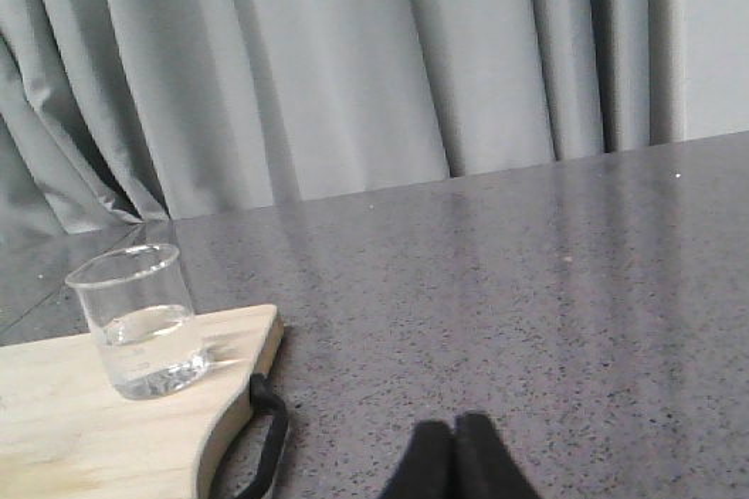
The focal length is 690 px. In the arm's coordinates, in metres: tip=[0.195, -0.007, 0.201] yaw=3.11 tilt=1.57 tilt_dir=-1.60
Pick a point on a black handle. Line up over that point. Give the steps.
Black handle: pixel (270, 467)
Where the gripper would land: below the image
Offset right in the image ≈ -0.084 m
Offset up in the image ≈ 0.129 m
Image right, in the arm's axes = (cos(yaw), sin(yaw)) = (cos(3.11), sin(3.11)) = (-1.000, 0.032)
Image up, in the arm's axes = (-sin(yaw), cos(yaw)) = (-0.032, -1.000)
Move = offset right × image right + offset up × image up = -0.084 × (-1.000, 0.032) + 0.129 × (-0.032, -1.000) = (0.080, -0.132) m
Goal = tip + move = (0.195, -0.007) + (0.080, -0.132) = (0.275, -0.139) m
Distance to move = √(0.080² + (-0.132)²) = 0.154 m
Lined up already (within 0.02 m)? 0.154 ≥ 0.02, so no
